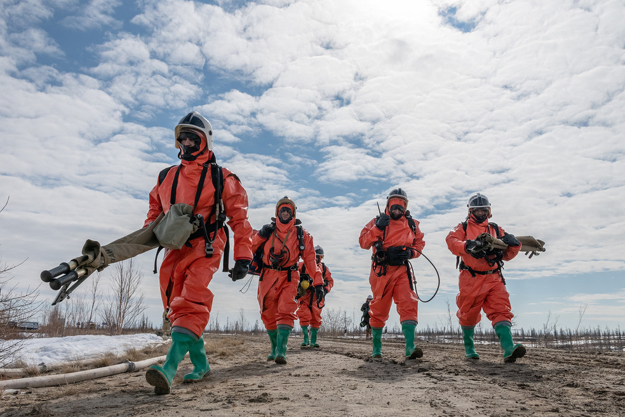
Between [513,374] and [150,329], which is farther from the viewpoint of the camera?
[150,329]

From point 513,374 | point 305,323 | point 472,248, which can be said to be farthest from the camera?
point 305,323

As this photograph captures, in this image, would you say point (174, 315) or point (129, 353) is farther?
point (129, 353)

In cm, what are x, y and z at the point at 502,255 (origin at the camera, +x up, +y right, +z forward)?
(-76, 306, 674)

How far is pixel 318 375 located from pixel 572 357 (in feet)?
17.2

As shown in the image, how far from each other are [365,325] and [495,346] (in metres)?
7.60

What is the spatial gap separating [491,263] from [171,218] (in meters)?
5.01

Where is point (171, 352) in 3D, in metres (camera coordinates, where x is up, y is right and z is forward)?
(-1.31, -1.29, 3.74)

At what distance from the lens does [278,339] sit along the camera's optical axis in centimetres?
668

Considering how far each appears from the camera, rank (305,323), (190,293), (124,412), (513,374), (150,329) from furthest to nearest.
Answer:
(150,329) → (305,323) → (513,374) → (190,293) → (124,412)

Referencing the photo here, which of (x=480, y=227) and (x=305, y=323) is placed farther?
(x=305, y=323)

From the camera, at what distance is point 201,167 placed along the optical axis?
179 inches

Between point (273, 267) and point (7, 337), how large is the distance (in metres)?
5.79

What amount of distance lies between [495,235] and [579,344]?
27124 millimetres

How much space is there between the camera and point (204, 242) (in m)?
4.23

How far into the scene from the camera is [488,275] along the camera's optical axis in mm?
6614

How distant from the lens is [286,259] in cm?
714

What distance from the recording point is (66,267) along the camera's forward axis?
312 cm

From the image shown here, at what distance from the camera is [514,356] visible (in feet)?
19.5

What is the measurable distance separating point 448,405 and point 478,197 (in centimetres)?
488

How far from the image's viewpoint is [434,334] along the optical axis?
44170 millimetres

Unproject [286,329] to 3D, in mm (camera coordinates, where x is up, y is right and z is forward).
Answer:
(-1975, -432, 6726)

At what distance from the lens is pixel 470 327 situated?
6865 millimetres
